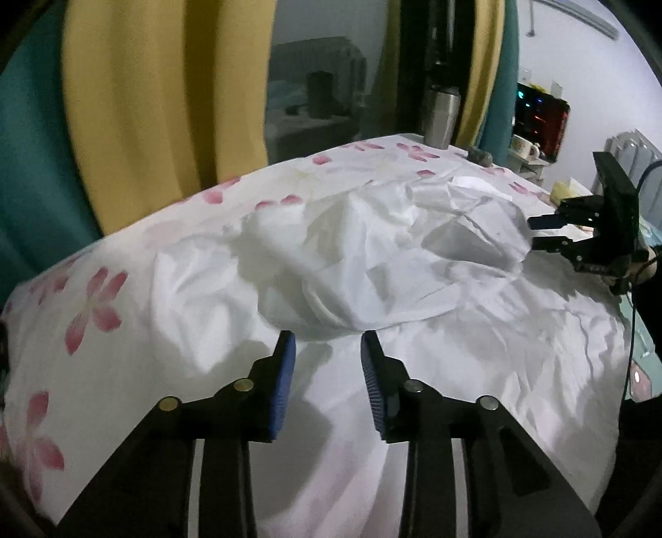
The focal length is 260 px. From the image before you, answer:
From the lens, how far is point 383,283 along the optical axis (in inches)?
7.09

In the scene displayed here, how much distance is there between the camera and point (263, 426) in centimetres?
6.3

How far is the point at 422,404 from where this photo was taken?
0.218 feet

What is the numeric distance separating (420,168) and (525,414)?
16.50 inches

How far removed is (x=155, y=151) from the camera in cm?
22.9

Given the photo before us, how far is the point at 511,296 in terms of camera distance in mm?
197

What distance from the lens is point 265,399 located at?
72mm

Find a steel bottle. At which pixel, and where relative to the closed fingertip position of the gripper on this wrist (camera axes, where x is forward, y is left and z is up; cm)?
(443, 116), offset (35.0, -27.3, 39.9)

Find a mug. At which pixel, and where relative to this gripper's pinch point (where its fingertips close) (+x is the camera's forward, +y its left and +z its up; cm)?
[526, 147], offset (63.0, -86.0, 56.7)

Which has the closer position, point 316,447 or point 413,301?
point 316,447

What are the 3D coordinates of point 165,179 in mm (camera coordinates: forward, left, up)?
(269, 212, 118)

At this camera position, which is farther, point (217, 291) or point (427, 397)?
point (217, 291)

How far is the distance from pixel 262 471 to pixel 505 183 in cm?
59.1

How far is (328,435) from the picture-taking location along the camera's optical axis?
4.75 inches

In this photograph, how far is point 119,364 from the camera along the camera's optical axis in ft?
0.44

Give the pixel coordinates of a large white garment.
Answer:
[372, 257]

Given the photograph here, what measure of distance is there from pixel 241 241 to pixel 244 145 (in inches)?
7.10

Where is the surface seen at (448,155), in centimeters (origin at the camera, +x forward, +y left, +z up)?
(50.3, -28.0, 26.7)

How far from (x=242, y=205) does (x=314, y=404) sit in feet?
0.84

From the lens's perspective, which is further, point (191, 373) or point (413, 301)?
point (413, 301)
